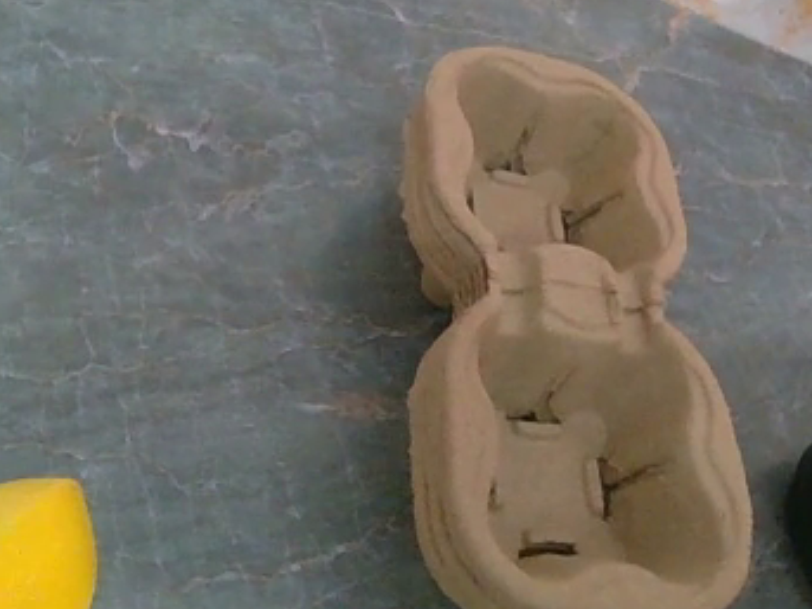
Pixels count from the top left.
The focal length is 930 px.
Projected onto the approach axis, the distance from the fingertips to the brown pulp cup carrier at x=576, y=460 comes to 18.1 cm.
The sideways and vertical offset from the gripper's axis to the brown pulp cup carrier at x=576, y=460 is 3.0 cm to the right and 15.9 cm down.
